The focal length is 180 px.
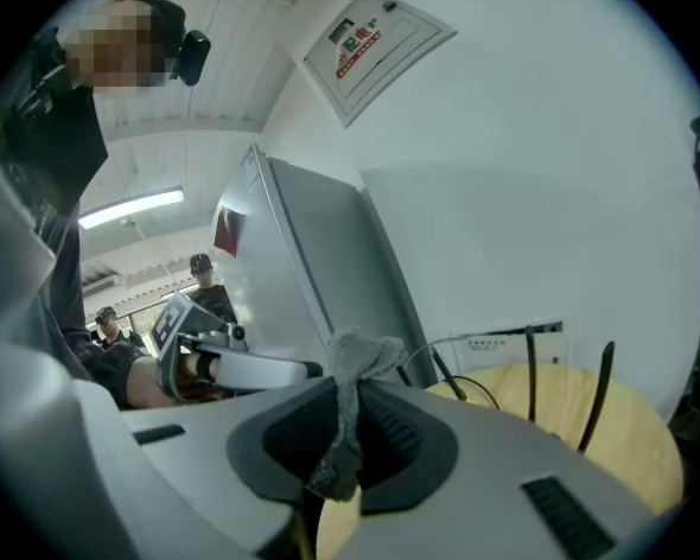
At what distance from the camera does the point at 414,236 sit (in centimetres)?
51.2

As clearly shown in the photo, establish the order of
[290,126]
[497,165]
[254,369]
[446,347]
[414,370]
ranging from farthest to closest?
[290,126] > [414,370] > [446,347] > [497,165] > [254,369]

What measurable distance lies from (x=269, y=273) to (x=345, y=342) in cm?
41.7

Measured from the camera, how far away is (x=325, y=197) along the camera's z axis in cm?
62.5

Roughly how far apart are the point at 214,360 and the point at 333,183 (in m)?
0.756

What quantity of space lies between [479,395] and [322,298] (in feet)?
1.517

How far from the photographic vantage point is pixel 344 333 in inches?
4.30

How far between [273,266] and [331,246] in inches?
7.63

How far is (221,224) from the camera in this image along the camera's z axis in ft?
1.752

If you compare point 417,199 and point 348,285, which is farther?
point 348,285

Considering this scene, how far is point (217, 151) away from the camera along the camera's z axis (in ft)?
4.897

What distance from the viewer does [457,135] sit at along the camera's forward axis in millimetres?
345

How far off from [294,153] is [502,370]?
5.468ft

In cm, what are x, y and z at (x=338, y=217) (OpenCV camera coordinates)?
(-4.2, -23.2, 64.7)

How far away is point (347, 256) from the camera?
60.9 cm

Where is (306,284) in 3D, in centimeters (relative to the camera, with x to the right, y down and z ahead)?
(-10.4, 1.0, 42.4)

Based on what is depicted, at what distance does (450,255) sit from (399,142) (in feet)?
1.195

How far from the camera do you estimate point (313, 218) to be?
529mm

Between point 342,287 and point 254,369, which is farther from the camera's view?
point 342,287

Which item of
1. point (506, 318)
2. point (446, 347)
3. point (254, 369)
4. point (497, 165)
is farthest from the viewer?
point (446, 347)

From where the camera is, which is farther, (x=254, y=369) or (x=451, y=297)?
(x=451, y=297)

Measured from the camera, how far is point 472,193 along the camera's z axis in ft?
1.218

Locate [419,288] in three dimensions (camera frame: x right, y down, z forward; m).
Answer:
(0.221, 0.027, 0.547)
